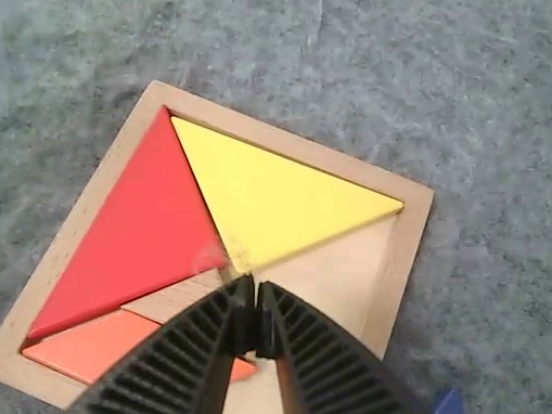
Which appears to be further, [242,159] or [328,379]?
[242,159]

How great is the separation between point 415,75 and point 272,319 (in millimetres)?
147

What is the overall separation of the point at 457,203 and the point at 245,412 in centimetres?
11.3

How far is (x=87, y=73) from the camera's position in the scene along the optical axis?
0.206 m

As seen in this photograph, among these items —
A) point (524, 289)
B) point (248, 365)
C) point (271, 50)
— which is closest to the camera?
point (248, 365)

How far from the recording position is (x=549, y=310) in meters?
0.185

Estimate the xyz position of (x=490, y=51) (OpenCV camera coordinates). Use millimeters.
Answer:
(97, -71, 224)

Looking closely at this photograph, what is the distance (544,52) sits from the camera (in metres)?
0.227

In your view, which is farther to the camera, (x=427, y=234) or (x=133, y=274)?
(x=427, y=234)

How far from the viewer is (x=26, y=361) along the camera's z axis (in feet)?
0.512

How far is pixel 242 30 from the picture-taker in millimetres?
220

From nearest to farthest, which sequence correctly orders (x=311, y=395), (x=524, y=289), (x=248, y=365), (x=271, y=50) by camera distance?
(x=311, y=395) < (x=248, y=365) < (x=524, y=289) < (x=271, y=50)

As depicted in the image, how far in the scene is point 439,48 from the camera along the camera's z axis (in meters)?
0.223

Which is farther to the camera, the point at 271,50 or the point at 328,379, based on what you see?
the point at 271,50

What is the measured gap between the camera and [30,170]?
7.43 inches

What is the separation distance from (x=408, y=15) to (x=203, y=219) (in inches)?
5.41

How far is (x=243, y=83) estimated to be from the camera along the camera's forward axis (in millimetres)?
209

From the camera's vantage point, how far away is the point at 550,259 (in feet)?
0.629

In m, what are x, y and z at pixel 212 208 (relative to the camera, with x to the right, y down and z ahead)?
(-0.023, 0.001, 0.180)

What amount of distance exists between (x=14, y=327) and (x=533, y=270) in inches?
7.33

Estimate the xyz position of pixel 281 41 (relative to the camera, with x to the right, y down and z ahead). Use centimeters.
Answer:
(0.2, -7.3, 21.9)

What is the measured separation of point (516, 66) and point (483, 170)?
0.057m
